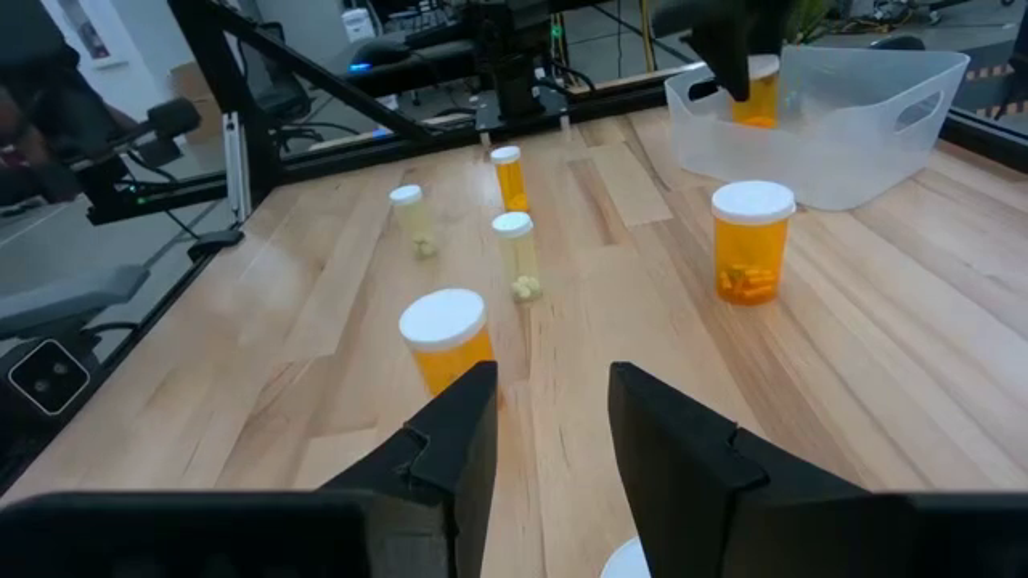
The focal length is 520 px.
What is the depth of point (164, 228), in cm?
67.5
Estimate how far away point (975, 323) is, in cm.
28.0
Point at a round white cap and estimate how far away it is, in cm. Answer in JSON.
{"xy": [511, 223], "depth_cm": 34.8}
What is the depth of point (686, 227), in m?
0.422
